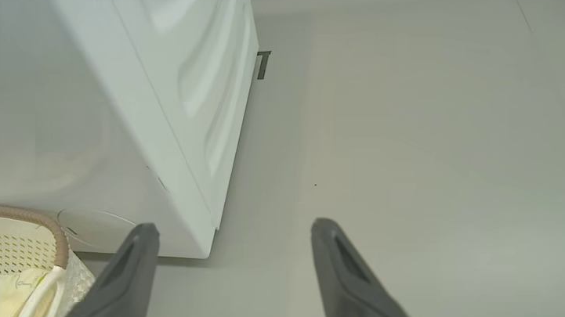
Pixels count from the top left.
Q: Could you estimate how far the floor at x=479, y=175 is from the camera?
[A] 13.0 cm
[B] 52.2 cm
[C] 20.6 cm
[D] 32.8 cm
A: [B] 52.2 cm
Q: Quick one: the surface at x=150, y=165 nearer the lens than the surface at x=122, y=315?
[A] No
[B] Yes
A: [A] No
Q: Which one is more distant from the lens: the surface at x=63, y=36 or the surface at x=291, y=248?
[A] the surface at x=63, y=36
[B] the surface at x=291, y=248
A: [B] the surface at x=291, y=248
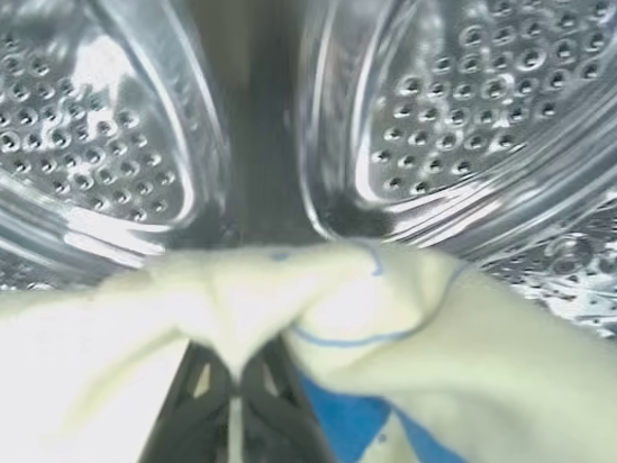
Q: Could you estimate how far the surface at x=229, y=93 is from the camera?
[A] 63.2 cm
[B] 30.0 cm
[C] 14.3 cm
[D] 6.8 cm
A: [B] 30.0 cm
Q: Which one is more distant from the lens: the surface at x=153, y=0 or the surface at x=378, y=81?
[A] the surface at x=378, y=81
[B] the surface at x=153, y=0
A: [A] the surface at x=378, y=81
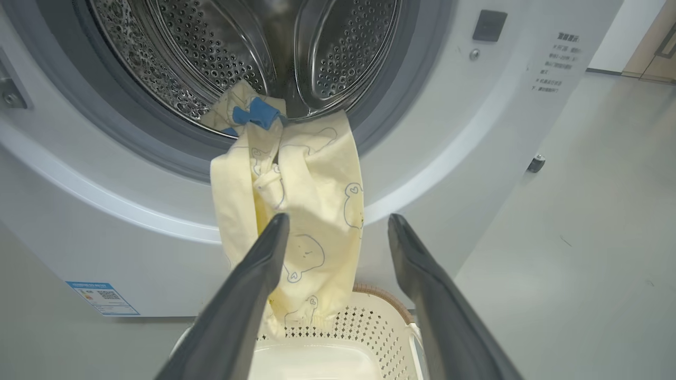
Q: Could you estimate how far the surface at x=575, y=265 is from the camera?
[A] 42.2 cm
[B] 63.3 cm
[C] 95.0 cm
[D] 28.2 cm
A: [B] 63.3 cm
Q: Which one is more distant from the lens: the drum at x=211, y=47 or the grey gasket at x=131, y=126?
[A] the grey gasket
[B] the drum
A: [B] the drum
